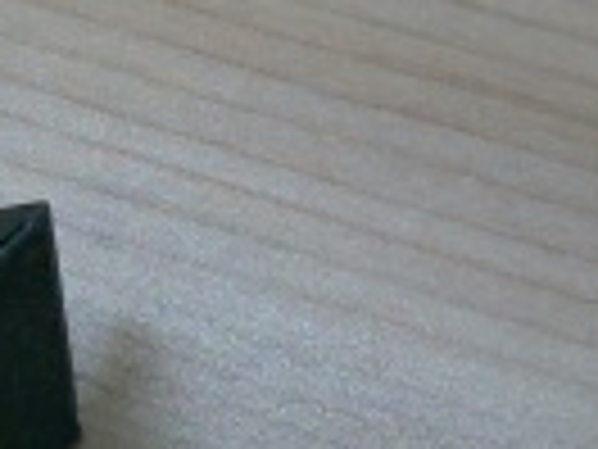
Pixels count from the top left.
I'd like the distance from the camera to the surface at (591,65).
Roughly 108 millimetres

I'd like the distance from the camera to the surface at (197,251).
Roughly 106 millimetres

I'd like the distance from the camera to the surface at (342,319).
Roughly 101 millimetres

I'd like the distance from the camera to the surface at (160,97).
Roughly 115 millimetres

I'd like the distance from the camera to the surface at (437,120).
Roughly 109 millimetres

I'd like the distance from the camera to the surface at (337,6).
Roughly 117 millimetres

